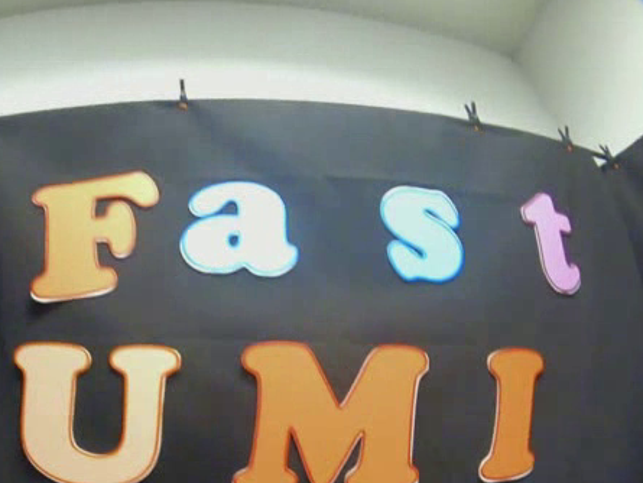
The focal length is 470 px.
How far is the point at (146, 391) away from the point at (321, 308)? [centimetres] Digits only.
40.2
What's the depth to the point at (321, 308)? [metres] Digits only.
0.949
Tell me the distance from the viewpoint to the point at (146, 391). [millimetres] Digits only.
799
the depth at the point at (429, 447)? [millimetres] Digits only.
868
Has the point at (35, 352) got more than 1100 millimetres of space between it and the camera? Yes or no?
No
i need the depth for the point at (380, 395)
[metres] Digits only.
0.884
